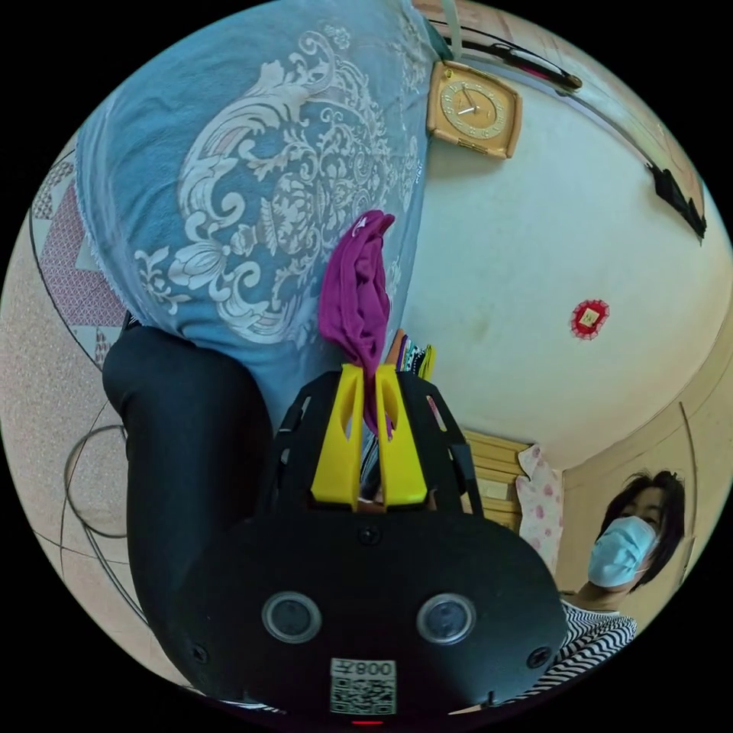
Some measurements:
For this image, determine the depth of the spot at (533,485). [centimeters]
201.4 centimeters

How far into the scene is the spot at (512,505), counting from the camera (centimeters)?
193.9 centimeters

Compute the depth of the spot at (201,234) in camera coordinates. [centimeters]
11.4 centimeters

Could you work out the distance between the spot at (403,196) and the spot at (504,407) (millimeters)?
2274 millimeters

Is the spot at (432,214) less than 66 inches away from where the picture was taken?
Yes

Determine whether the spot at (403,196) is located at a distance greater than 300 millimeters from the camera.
Yes

